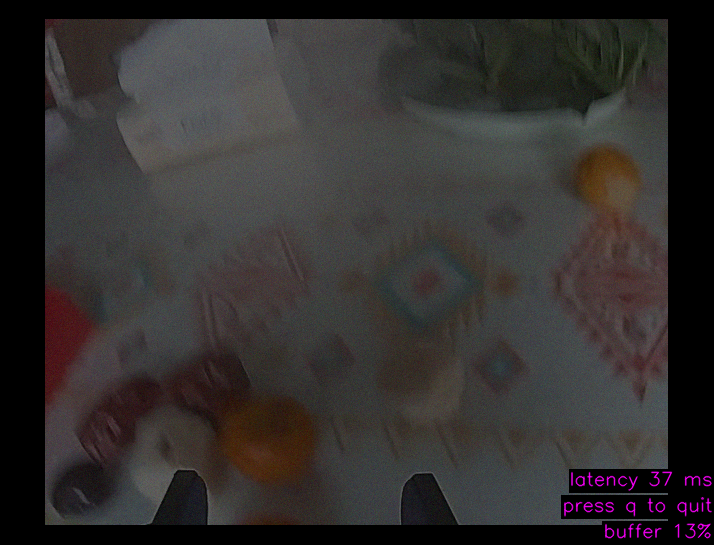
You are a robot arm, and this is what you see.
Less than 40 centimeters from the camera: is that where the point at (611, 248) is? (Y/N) Y.
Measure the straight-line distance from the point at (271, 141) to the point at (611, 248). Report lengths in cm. I get 25.7 centimeters.
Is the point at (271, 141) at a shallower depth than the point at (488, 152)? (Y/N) N.
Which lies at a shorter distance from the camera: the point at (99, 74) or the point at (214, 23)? Should be the point at (214, 23).
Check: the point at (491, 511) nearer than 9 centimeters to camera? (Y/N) N.
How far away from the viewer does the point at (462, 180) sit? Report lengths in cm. It's 28.7 centimeters away.
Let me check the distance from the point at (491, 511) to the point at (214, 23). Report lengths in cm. It's about 36.7 centimeters.
